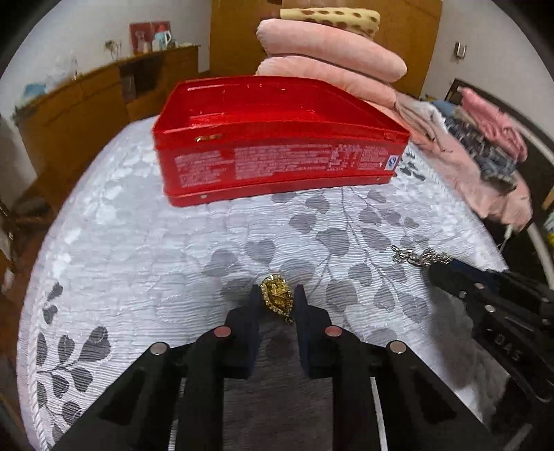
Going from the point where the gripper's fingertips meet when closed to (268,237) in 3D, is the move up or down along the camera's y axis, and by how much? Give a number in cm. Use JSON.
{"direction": "up", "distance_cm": 3.4}

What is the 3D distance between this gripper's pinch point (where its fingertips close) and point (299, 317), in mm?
40

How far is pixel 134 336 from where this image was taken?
0.314ft

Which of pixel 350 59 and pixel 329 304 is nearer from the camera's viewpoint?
pixel 329 304

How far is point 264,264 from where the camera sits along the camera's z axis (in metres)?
0.141

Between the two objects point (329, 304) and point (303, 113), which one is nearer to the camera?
point (329, 304)

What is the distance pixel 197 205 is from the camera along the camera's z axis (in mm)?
169

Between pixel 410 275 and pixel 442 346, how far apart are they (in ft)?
0.214

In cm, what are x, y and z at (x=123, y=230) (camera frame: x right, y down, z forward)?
(-12.7, -0.5, 14.3)

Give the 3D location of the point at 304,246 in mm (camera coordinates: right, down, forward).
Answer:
(20, 7, 153)

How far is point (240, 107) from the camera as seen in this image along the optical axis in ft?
1.006

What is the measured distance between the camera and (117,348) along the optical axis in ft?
0.288

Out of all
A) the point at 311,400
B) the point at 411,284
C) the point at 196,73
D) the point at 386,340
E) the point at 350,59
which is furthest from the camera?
the point at 196,73

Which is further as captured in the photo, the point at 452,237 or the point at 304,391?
the point at 452,237

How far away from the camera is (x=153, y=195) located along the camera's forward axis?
171 millimetres

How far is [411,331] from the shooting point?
0.380 ft

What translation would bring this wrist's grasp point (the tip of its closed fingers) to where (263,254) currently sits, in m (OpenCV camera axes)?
(-0.009, -0.022, 0.015)

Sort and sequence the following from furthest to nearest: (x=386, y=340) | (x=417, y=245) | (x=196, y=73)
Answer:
(x=196, y=73), (x=417, y=245), (x=386, y=340)

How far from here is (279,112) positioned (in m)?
0.329

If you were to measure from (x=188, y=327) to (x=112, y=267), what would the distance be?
0.255 ft

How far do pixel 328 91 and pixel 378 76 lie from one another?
0.657 metres

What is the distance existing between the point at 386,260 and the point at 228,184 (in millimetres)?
140

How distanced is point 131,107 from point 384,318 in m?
1.964

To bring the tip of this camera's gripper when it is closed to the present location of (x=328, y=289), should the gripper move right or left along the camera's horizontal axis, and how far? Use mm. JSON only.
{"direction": "right", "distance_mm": 33}

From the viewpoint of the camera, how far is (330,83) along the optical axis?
0.693 meters

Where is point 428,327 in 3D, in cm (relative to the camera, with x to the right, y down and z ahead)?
(11.2, 6.7, 11.8)

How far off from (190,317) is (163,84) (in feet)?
7.524
